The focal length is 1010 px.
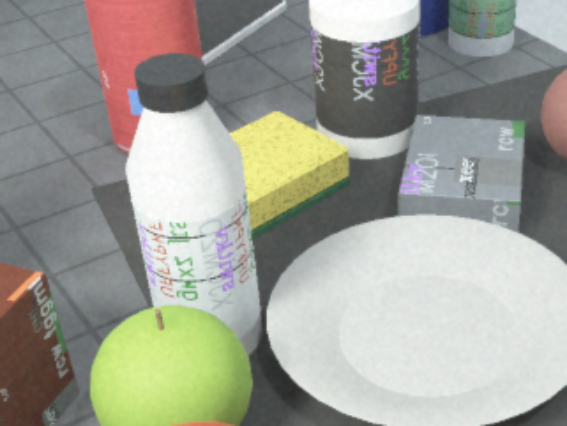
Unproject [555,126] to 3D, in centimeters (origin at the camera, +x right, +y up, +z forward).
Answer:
(16.7, 5.4, 60.9)

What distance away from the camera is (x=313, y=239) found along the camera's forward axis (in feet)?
1.945

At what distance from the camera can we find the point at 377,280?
54.9cm

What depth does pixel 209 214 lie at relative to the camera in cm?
45.8

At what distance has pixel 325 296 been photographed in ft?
1.752

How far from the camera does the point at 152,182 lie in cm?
45.1

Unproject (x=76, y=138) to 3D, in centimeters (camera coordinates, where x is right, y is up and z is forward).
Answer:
(-14.0, 5.0, 71.0)

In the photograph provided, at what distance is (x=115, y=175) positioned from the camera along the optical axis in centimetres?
66.8

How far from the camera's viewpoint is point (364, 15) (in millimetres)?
606

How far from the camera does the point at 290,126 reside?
0.645 m

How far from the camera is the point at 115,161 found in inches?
26.86
